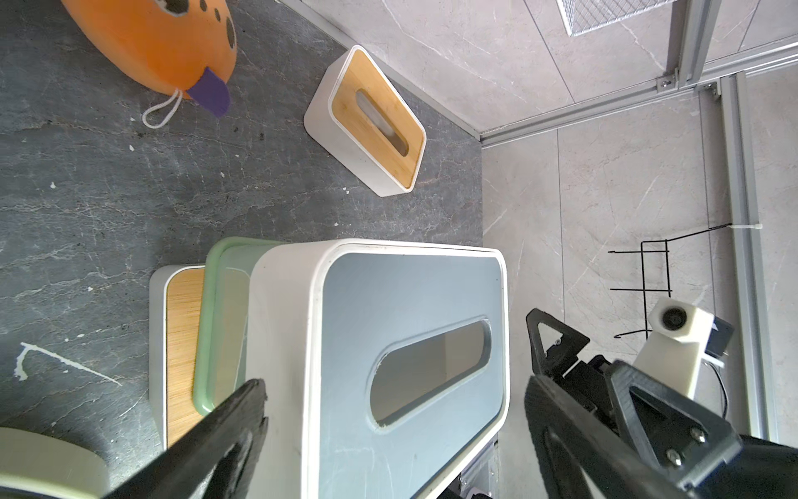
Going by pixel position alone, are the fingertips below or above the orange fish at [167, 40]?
below
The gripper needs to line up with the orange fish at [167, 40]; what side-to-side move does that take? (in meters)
left by 0.168
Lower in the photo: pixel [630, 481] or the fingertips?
pixel [630, 481]
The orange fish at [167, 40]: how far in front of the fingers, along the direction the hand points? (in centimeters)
18.0
